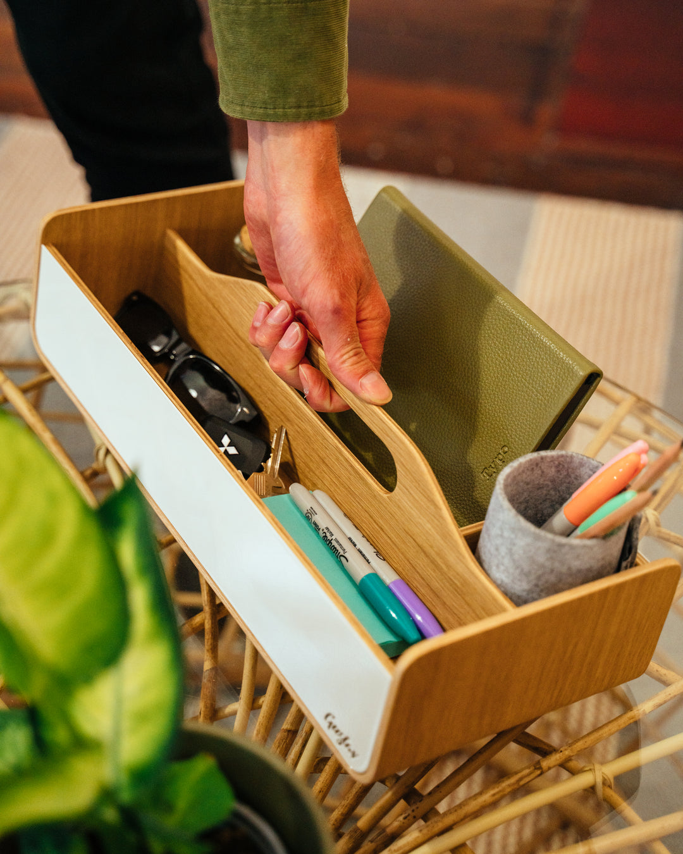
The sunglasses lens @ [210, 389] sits 86 cm from the camera.
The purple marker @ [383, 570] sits 72 cm from the camera.
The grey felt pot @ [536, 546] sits 64 cm from the camera.
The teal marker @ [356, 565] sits 72 cm from the camera.
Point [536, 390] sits 75 cm from the camera.
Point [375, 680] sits 61 cm from the camera.
